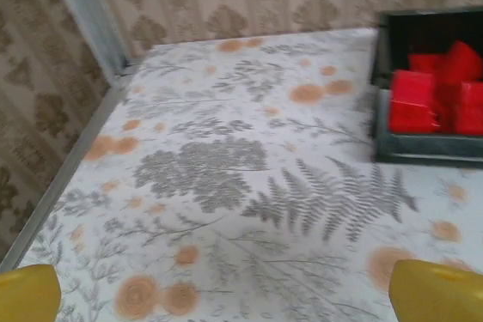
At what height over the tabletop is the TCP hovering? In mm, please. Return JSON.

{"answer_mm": 188}

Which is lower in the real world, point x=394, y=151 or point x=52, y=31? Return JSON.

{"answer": "point x=394, y=151"}

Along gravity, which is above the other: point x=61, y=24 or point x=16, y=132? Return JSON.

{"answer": "point x=61, y=24"}

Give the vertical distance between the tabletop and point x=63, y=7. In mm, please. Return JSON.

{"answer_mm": 111}

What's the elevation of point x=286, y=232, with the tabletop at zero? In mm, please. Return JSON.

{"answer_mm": 0}

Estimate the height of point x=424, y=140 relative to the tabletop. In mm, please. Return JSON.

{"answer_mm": 42}

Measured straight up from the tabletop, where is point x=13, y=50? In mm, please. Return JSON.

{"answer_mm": 115}

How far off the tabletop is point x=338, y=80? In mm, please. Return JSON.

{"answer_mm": 0}

